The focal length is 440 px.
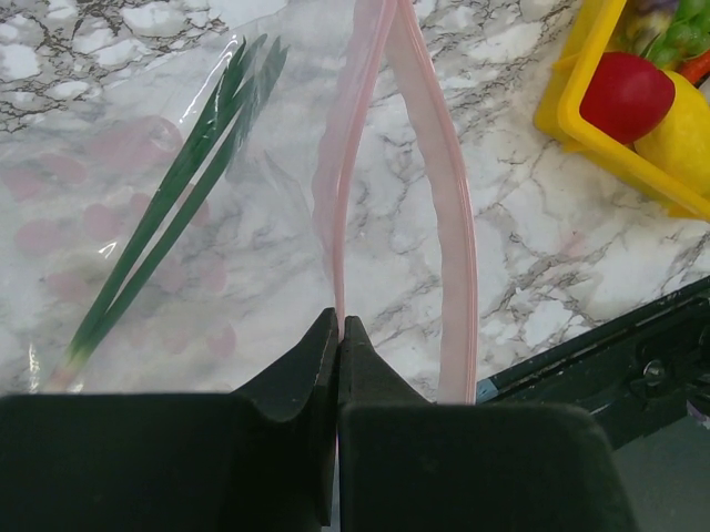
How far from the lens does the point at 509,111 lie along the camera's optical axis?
0.384 meters

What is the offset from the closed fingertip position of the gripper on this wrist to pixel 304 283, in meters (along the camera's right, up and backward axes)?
(-0.038, 0.009, -0.209)

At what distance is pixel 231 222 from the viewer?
0.334 meters

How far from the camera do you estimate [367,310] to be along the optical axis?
14.83 inches

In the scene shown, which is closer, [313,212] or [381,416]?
[381,416]

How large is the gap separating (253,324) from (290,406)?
291mm

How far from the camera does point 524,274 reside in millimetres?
415

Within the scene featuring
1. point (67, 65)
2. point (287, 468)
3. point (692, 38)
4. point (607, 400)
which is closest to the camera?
point (287, 468)

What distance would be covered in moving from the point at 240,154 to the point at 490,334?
27.7 cm

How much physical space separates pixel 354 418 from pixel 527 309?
0.425 m

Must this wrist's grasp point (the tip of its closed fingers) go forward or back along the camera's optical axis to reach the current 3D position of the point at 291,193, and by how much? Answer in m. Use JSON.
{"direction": "forward", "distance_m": 0.194}

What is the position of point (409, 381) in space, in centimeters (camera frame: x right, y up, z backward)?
(4.8, -10.2, -39.9)

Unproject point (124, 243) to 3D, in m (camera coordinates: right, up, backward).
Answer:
(-0.171, 0.021, -0.316)

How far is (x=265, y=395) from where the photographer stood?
3.04 inches

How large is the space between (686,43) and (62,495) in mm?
519

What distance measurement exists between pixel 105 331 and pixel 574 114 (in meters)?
0.392

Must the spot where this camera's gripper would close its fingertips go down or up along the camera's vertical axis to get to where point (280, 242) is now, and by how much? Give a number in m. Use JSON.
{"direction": "up", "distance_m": 0.042}

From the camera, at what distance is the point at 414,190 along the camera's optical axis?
0.371 meters

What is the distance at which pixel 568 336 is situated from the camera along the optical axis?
0.442 meters

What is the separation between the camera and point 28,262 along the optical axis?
0.301m

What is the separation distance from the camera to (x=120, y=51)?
297 mm

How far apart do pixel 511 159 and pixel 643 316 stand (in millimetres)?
240

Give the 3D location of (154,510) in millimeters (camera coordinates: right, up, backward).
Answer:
(-13, -15, -28)

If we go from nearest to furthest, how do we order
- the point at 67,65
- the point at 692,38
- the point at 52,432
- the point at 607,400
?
the point at 52,432 → the point at 67,65 → the point at 692,38 → the point at 607,400

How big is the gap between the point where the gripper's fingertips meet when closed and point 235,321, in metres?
0.220

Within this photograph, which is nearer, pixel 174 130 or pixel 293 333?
pixel 174 130

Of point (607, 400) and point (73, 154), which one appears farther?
point (607, 400)
